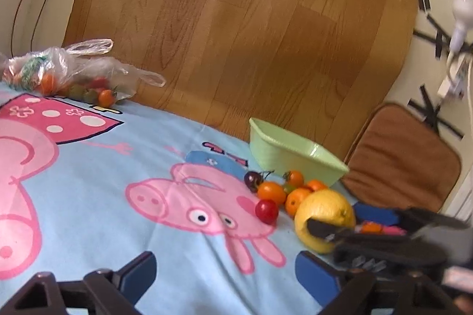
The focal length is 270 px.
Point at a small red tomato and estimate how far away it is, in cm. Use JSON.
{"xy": [267, 210], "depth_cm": 28.8}
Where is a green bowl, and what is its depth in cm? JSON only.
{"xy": [281, 150], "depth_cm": 40.5}
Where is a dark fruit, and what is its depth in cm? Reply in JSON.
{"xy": [252, 179], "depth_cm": 33.9}
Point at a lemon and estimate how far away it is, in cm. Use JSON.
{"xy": [324, 205], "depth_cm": 25.6}
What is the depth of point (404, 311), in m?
0.06
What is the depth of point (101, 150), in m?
0.29
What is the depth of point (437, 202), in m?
0.63
